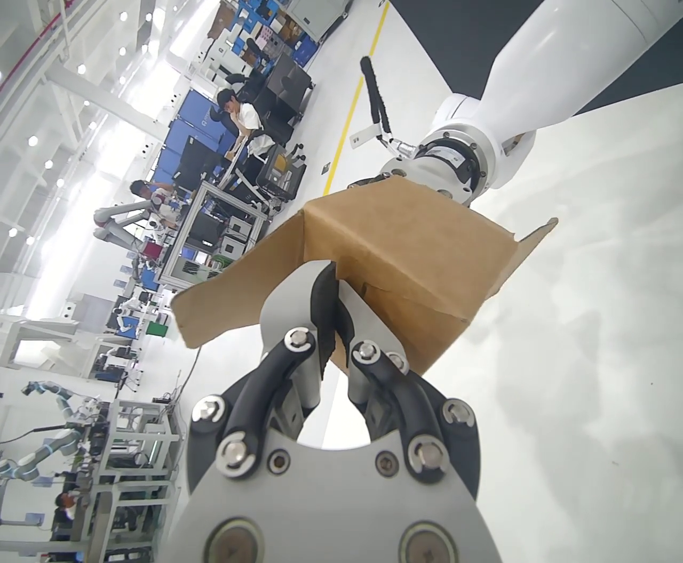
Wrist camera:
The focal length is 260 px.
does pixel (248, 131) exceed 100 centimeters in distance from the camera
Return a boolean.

True

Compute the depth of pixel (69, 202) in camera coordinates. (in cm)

590.6 centimeters or so.

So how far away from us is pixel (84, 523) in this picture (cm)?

Its depth is about 250.5 centimeters.

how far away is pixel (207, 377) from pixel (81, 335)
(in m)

Somewhere around 6.514 meters.

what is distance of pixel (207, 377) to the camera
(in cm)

310.7 centimeters, roughly.

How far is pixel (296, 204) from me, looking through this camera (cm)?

Close to 286.6 centimeters.

